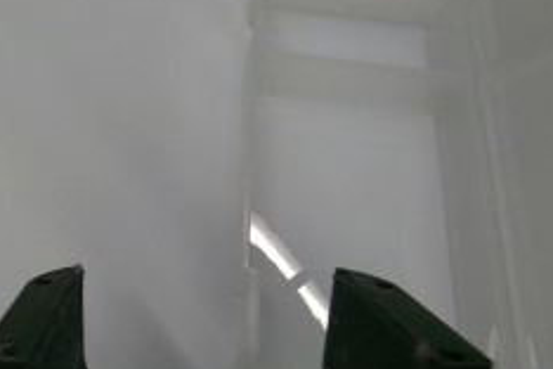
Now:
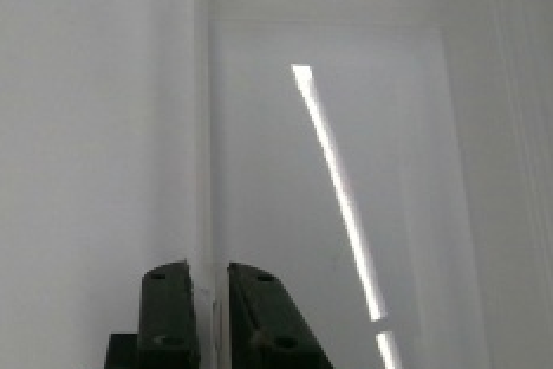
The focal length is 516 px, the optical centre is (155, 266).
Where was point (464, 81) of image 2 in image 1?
out of view
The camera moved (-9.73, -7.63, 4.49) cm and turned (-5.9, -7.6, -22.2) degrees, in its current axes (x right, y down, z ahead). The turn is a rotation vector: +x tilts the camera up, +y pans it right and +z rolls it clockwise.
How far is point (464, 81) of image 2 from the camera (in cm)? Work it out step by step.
Match in image 1: out of view, so can't triangulate
Depth ≈ 13.5 cm
